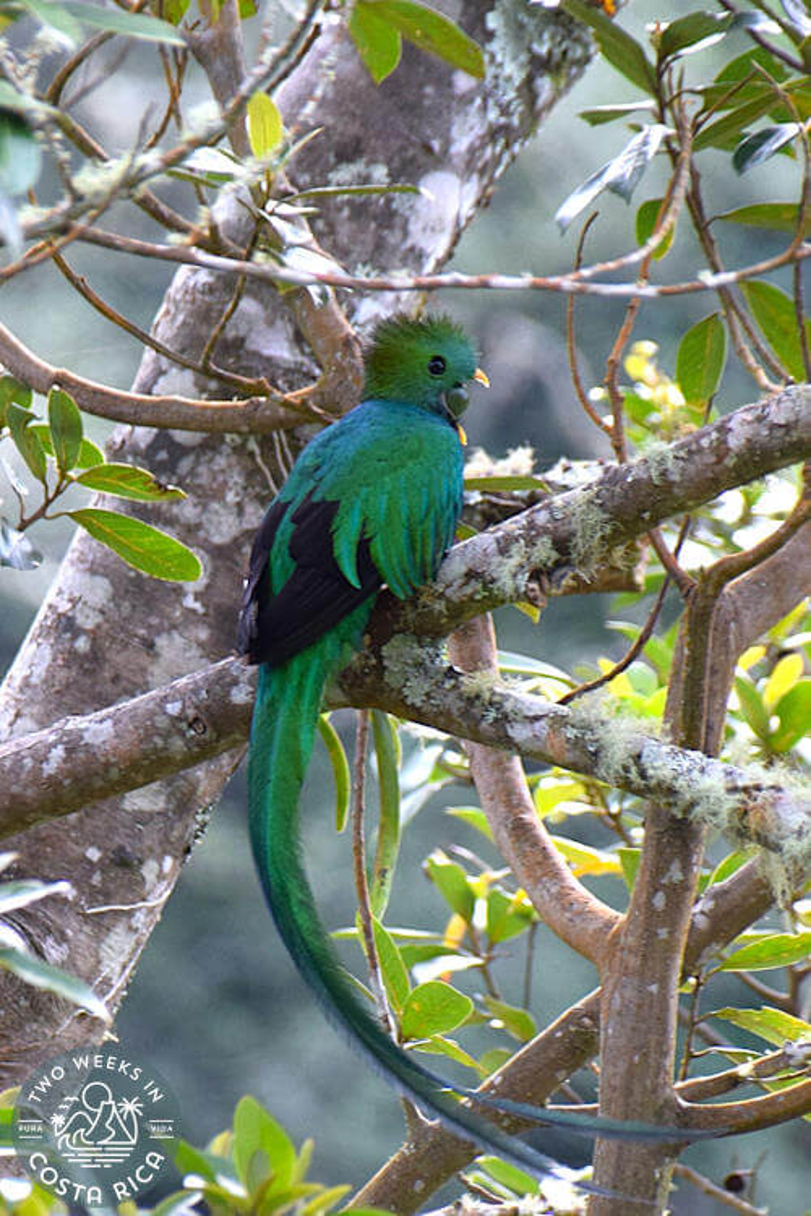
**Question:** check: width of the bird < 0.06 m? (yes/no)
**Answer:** No.

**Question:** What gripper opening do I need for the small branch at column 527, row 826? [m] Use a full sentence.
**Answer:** The estimated width of the small branch at column 527, row 826 is 0.03 m.

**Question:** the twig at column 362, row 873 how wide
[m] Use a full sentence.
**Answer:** From the image, the width of the twig at column 362, row 873 is estimated at 0.01 m.

